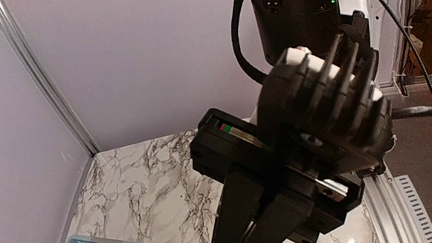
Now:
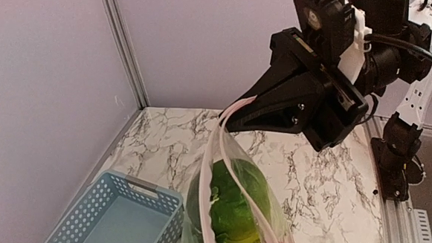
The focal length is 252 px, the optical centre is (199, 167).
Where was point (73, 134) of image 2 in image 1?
[31, 206]
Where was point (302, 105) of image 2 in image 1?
moved
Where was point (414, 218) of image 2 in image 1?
[397, 187]
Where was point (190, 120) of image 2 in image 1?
[142, 156]
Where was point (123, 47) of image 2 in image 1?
[55, 100]
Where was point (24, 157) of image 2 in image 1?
out of view
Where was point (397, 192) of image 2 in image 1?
[372, 167]
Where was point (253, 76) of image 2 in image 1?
[191, 92]
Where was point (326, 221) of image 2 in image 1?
hidden
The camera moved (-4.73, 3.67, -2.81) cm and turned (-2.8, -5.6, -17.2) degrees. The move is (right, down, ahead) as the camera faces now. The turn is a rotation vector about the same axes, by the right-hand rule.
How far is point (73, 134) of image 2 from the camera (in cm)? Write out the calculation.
In image 1: (31, 206)
Lens distortion: too large to triangulate
Estimated depth ≈ 60.1 cm
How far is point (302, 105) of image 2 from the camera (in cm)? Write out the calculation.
In image 1: it moved, so can't triangulate
Estimated depth ≈ 18.1 cm
